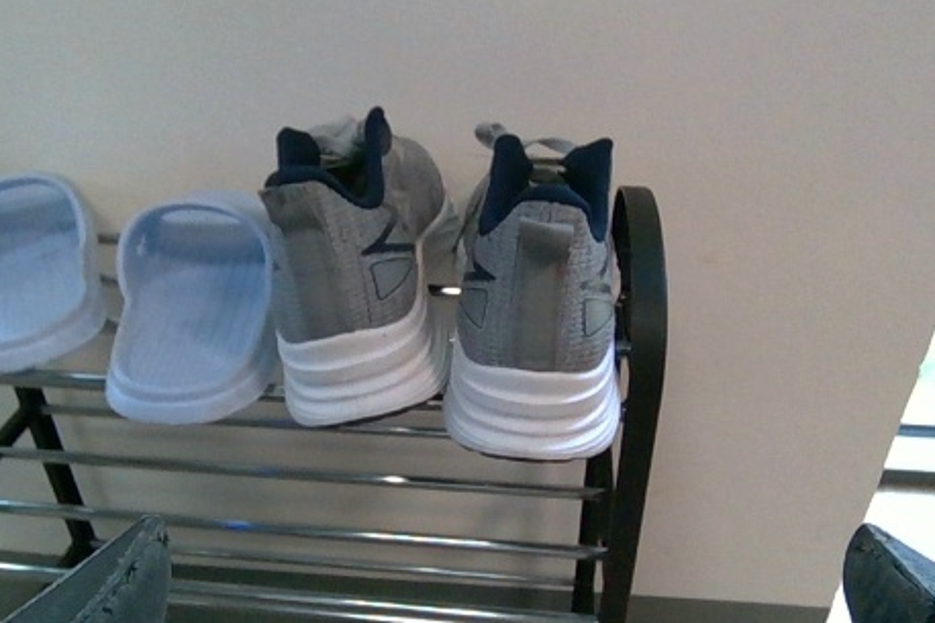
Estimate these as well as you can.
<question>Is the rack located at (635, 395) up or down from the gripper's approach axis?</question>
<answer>Down</answer>
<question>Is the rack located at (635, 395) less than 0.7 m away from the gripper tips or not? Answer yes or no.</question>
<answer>Yes</answer>
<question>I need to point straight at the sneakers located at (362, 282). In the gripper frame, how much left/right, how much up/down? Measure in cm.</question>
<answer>Left: 4.6 cm and down: 9.0 cm</answer>
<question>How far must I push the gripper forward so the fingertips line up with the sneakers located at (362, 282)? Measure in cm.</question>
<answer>27.7 cm</answer>
